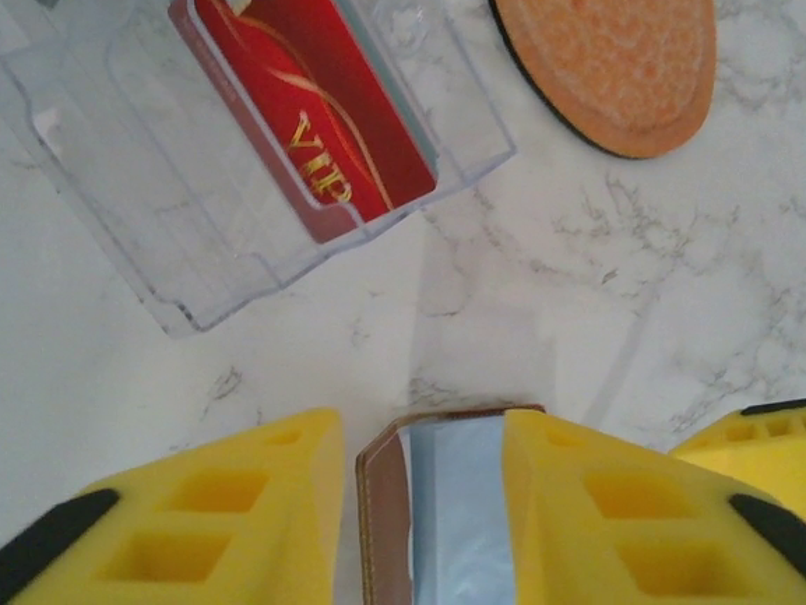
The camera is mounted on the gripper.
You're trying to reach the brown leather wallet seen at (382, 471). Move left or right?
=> left
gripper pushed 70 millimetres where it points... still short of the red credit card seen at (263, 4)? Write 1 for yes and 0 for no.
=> 1
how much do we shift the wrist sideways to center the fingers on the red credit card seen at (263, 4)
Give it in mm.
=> left: 45
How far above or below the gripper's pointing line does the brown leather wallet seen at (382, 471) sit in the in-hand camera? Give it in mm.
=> down: 123
